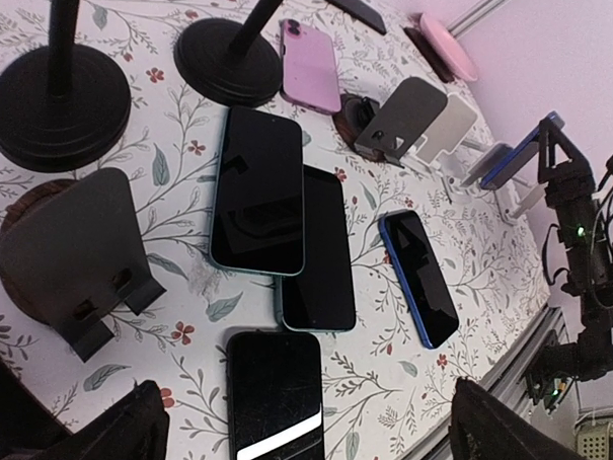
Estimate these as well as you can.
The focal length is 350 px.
floral tablecloth in view:
yes
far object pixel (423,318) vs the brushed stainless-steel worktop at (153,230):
not visible
pixel (299,301) distance from lens:
252 millimetres
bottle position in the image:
no bottle in view
